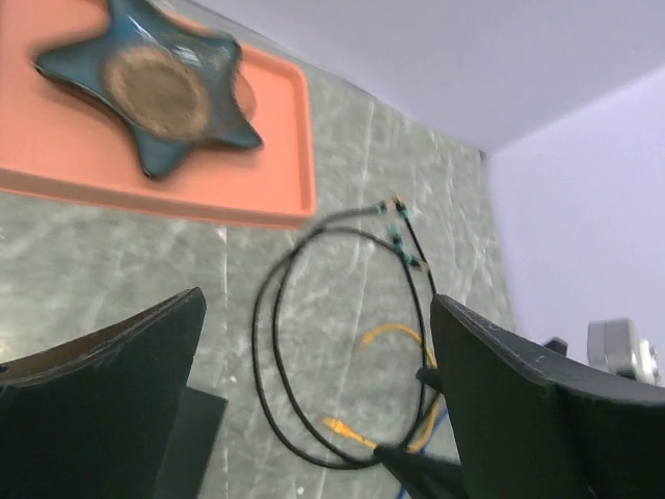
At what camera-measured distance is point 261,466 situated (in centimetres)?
41.6

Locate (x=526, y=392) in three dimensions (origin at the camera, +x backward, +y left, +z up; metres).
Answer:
(-0.074, -0.036, -0.026)

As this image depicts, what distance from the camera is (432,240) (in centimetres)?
70.4

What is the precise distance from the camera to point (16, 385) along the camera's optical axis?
0.064 metres

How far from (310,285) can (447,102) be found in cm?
45.7

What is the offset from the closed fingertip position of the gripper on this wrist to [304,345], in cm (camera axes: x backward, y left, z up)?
(-34.0, 2.5, -9.4)

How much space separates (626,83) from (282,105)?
2.030ft

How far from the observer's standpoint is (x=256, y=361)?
1.454ft

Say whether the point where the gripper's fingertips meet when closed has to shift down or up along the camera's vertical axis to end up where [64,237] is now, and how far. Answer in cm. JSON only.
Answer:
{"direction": "up", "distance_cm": 3.1}

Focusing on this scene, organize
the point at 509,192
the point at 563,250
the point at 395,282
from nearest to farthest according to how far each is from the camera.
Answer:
the point at 395,282, the point at 563,250, the point at 509,192

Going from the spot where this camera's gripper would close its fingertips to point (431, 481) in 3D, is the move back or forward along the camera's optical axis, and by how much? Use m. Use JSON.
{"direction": "forward", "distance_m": 0.114}

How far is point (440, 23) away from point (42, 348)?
0.612m

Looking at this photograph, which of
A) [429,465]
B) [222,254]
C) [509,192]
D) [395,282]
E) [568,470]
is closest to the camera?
[568,470]

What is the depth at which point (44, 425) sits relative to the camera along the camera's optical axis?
68 millimetres

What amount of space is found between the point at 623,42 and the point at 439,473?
27.55 inches

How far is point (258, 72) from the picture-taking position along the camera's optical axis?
543 mm

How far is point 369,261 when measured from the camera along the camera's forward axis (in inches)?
23.40

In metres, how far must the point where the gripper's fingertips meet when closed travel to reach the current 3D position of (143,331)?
0.062

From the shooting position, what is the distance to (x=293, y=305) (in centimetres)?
49.5

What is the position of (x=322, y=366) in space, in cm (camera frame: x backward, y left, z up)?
(-49.5, 1.0, -13.9)

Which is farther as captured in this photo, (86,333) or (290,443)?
(290,443)

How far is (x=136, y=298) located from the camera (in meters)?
0.389

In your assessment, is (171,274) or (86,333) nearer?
(86,333)

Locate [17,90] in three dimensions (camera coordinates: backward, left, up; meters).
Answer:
(-0.362, 0.283, 0.145)

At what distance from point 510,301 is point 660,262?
9.75 inches

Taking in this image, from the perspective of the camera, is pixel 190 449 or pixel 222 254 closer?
pixel 190 449

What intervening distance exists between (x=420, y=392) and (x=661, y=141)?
57.9 cm
